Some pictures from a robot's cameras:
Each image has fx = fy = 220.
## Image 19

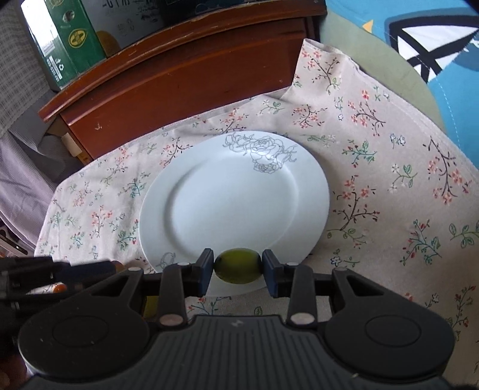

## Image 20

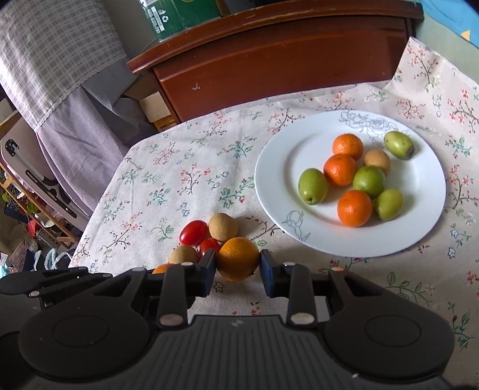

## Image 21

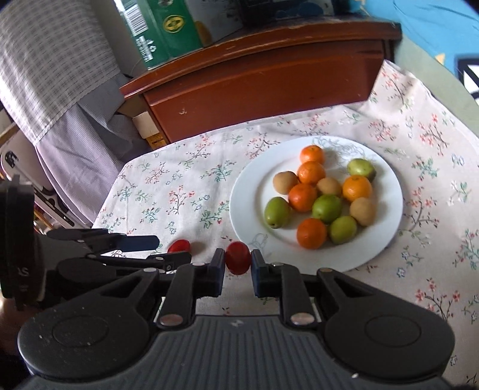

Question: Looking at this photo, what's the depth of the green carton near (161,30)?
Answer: ~25 centimeters

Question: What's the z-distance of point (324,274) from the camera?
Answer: ~8 centimeters

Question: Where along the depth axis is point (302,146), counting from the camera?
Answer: ~30 centimeters

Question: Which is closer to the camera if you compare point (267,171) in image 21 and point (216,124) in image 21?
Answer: point (267,171) in image 21

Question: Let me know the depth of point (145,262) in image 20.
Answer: ~22 centimeters

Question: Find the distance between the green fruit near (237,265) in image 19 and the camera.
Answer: ~13 centimeters

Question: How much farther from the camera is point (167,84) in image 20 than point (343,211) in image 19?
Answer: 14 centimeters

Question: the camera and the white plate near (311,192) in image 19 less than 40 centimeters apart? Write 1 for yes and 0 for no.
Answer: 1

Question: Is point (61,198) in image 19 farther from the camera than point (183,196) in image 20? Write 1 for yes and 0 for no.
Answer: 1

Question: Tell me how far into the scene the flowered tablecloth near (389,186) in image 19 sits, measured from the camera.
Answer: ~19 centimeters

